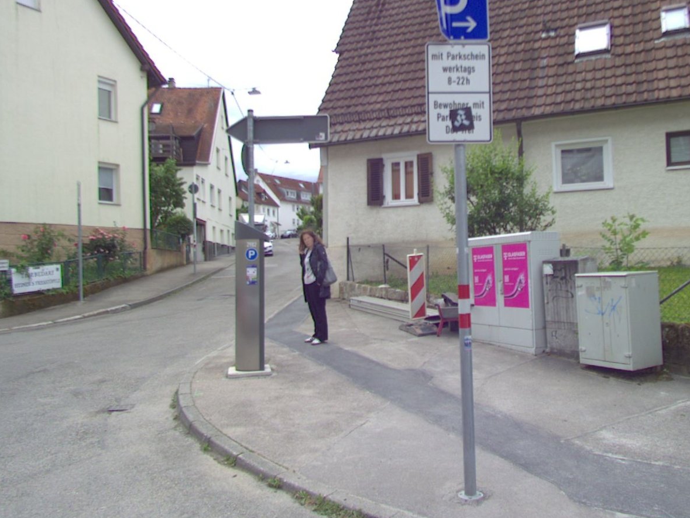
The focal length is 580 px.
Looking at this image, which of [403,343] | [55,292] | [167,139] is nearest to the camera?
[403,343]

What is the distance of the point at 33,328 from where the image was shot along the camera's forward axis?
13421 millimetres

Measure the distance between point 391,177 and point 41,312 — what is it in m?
9.46

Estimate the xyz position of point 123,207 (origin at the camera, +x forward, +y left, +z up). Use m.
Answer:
(22.63, 8.23, 1.88)

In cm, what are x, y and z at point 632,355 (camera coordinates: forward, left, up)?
(591, -302, -99)

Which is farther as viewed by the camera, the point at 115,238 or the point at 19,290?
the point at 115,238

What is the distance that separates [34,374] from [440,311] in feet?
20.3

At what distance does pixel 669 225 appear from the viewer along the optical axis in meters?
11.3

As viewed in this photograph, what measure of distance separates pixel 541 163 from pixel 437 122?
31.7 feet

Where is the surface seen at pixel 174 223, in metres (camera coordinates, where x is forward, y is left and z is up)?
(33.79, 9.51, 1.94)

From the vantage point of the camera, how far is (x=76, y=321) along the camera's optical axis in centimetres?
1407

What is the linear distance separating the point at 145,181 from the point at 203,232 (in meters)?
15.7

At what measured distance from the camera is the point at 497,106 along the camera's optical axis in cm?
366

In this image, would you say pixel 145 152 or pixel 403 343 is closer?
pixel 403 343

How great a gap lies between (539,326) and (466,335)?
6.88ft

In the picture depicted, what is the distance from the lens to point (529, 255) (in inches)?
288

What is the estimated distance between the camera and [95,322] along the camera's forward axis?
14.3m

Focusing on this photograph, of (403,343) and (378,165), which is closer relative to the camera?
(403,343)

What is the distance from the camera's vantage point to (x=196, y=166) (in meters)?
39.8

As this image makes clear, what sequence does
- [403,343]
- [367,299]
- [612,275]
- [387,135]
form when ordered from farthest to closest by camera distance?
[387,135] > [367,299] > [403,343] > [612,275]

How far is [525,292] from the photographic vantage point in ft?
24.2

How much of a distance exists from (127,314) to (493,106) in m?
13.8

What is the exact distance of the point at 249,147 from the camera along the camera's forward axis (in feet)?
25.3
